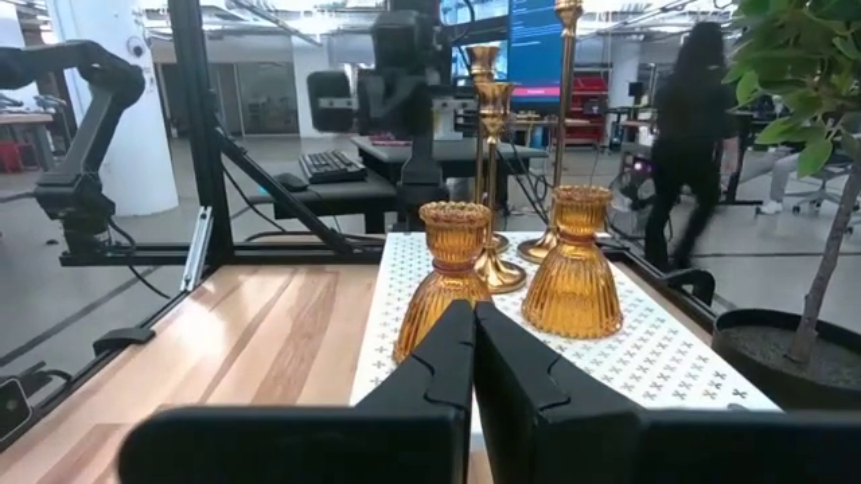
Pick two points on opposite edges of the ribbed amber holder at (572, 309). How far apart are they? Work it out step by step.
Actual size ≈ 9.6 cm
Edge pixels: (572, 187), (572, 336)
Size in pixels = 336 - 187 = 149 px
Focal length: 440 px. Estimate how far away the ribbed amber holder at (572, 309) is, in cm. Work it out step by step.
Distance from the camera = focal length · actual size / size in pixels = 440 · 9.6 / 149 = 28.3 cm
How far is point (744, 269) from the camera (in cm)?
311.2
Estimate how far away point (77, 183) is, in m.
0.722
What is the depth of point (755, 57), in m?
0.318
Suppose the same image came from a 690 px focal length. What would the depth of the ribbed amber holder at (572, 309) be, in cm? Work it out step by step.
Distance from the camera = focal length · actual size / size in pixels = 690 · 9.6 / 149 = 44.5 cm
